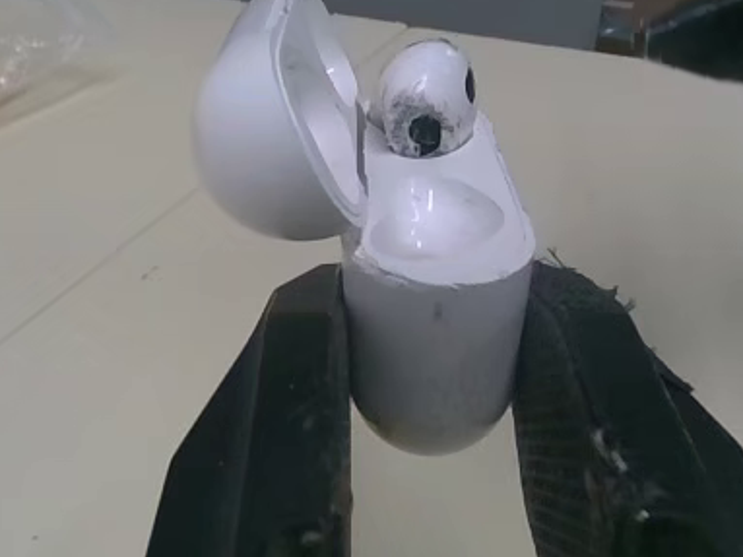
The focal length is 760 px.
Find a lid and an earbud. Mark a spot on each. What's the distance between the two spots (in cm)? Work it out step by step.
Lid: at (276, 121), depth ≈ 7.3 cm
Earbud: at (427, 92), depth ≈ 8.3 cm
Offset across the image ≈ 1.6 cm
Depth offset = 8.3 - 7.3 = 1.0 cm
Distance = √(offset across the image² + depth offset²) = √(1.6² + 1.0²) = 1.9 cm
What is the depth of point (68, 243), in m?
0.336
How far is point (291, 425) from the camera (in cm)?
6.5
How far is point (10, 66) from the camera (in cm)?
48.7
